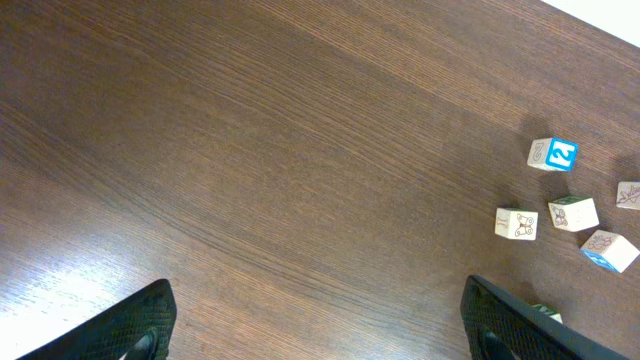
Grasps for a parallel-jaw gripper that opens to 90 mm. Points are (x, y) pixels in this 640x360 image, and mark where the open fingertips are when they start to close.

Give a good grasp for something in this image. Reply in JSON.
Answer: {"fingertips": [[545, 235], [578, 185]]}

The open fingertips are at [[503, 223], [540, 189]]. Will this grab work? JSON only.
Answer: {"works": false, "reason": "finger_hits_object"}

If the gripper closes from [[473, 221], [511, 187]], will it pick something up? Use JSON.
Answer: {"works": false, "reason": "slips"}

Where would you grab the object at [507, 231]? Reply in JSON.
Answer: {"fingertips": [[478, 221], [541, 222]]}

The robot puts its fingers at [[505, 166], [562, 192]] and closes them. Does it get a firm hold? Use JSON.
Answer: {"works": false, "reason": "slips"}

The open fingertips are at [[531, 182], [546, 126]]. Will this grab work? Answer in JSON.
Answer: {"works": true}

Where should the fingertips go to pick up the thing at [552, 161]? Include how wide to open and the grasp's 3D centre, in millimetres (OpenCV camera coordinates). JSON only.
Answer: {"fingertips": [[511, 155], [578, 157]], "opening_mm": 77, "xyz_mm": [254, -28, 365]}

